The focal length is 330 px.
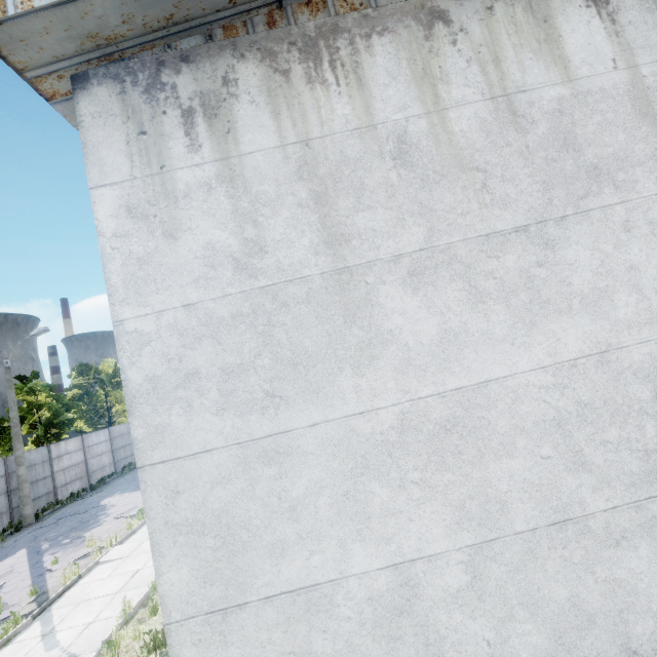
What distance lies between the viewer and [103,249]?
3.20 m

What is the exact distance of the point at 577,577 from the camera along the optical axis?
288 centimetres

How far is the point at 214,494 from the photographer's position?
2.95 meters

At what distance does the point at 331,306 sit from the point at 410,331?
79 centimetres

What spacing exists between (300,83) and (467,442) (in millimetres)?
3929

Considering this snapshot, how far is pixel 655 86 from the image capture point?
11.2 feet

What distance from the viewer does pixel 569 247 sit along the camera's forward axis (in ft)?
10.5

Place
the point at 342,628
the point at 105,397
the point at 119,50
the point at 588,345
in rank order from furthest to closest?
1. the point at 105,397
2. the point at 119,50
3. the point at 588,345
4. the point at 342,628

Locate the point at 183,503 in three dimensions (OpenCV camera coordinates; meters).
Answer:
(-1.30, 1.57, 2.94)

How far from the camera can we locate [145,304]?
314 centimetres

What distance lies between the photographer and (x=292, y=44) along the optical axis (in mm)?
3453

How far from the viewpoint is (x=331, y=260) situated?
319 cm

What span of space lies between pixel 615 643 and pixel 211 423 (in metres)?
3.99

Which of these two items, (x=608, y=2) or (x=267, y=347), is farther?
(x=608, y=2)

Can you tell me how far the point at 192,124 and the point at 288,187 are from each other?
1.20m

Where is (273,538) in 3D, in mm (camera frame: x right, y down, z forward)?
(-487, 1861, 2912)

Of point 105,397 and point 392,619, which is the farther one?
point 105,397

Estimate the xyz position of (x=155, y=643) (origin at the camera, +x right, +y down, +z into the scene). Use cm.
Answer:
(-323, 588, 614)

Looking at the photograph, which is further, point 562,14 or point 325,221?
point 562,14

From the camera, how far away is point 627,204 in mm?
3260

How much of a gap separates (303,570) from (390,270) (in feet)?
9.26

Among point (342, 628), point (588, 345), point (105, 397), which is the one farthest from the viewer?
point (105, 397)

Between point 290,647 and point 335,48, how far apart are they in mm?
5716
